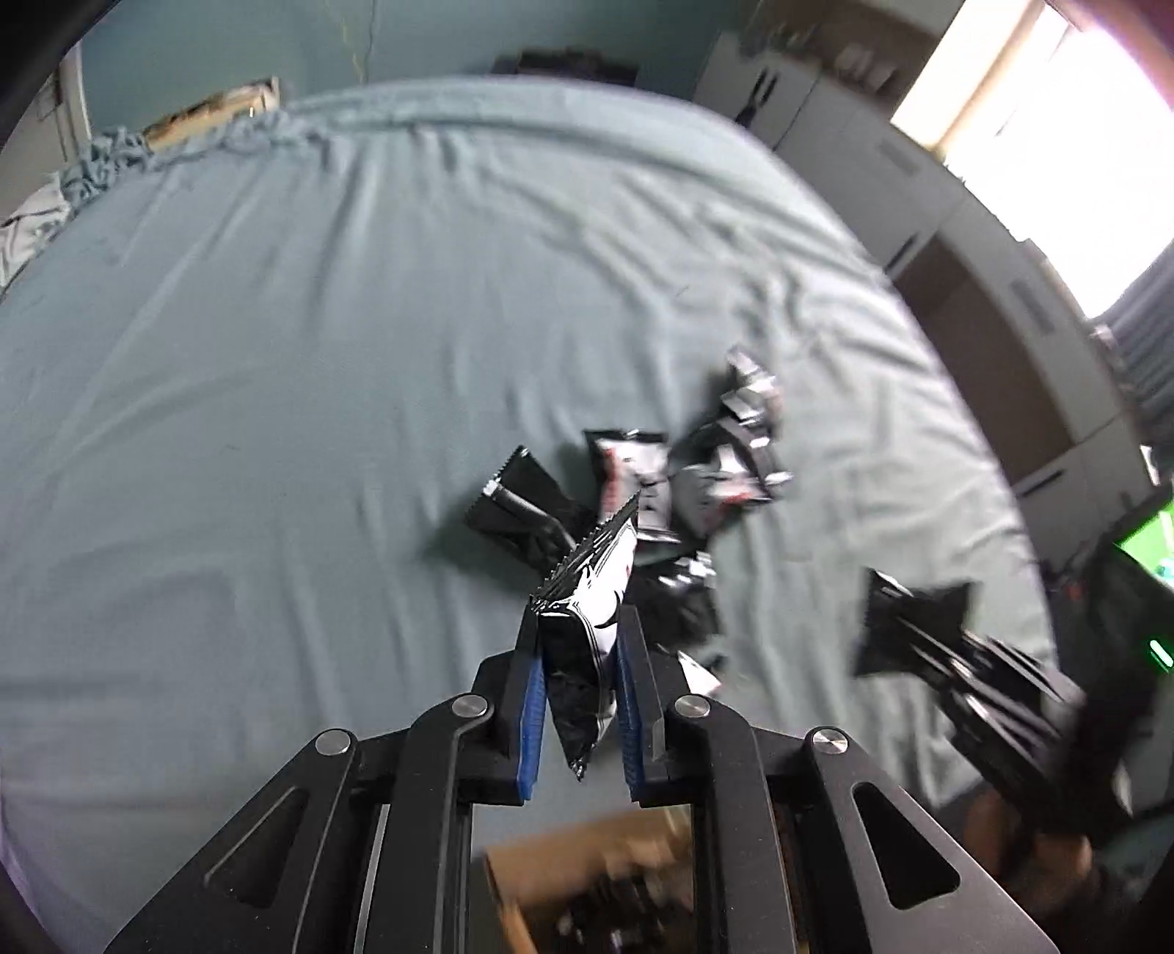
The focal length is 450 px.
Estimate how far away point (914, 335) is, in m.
0.494
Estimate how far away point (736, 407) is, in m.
0.311
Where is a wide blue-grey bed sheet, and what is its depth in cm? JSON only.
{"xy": [271, 362], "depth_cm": 25.4}
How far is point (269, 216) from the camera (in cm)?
30.9
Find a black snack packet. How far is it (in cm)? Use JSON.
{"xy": [523, 508], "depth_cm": 23.5}
